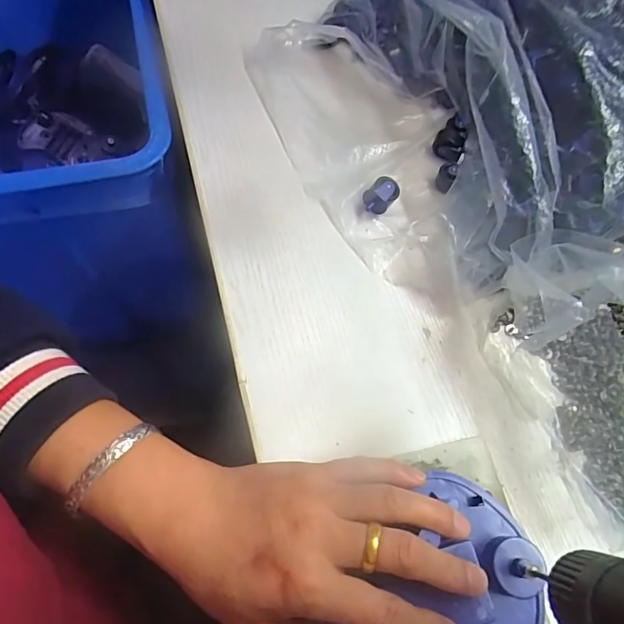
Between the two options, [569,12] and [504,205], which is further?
[569,12]

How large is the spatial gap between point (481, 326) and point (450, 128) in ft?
0.530

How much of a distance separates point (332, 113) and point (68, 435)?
0.307m

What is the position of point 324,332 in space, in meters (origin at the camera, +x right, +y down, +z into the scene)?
(0.009, 0.014, 0.316)

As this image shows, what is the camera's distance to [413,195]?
0.362 meters

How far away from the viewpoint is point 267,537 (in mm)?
219

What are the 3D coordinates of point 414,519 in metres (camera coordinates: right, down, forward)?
(0.050, 0.101, 0.228)

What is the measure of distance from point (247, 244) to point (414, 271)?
0.391 ft

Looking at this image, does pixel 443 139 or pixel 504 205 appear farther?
pixel 443 139

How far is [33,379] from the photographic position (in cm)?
25.7

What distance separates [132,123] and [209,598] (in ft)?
2.722

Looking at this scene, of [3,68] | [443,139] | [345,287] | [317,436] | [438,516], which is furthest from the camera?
[3,68]

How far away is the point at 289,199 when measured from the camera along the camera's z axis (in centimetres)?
35.1

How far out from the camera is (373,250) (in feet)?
1.104

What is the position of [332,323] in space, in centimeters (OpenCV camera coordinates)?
(1.4, 0.8, 31.9)

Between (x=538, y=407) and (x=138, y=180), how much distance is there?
347 mm

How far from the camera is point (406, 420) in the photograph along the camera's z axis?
0.295 m

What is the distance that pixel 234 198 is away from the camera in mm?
349

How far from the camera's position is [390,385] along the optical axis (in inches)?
11.92

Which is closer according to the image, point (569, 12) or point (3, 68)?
point (569, 12)

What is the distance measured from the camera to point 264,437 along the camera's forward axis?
28.5 centimetres

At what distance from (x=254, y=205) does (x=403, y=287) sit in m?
0.124

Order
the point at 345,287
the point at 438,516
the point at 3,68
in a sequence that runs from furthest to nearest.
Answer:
1. the point at 3,68
2. the point at 345,287
3. the point at 438,516
